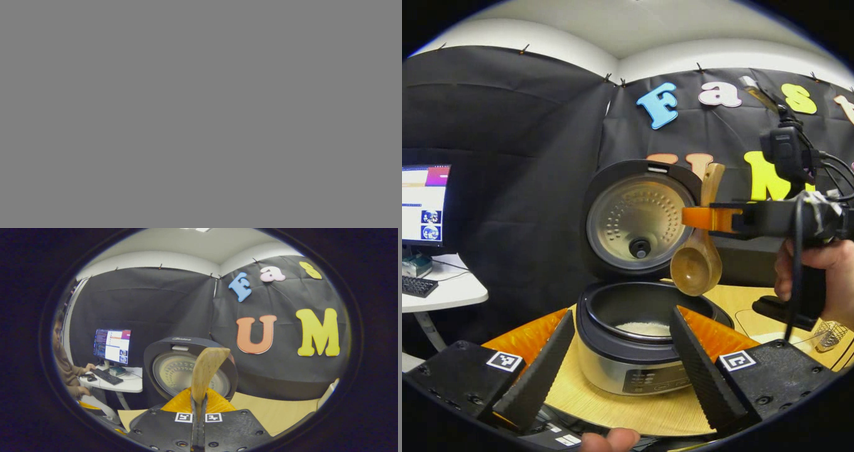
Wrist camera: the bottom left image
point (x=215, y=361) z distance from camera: 3.8 inches
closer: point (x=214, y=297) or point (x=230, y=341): Point (x=230, y=341)
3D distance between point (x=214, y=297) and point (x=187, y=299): 13.0 inches
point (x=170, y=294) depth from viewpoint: 35.3 inches
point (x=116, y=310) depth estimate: 29.6 inches
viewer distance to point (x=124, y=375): 24.7 inches
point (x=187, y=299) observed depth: 36.9 inches
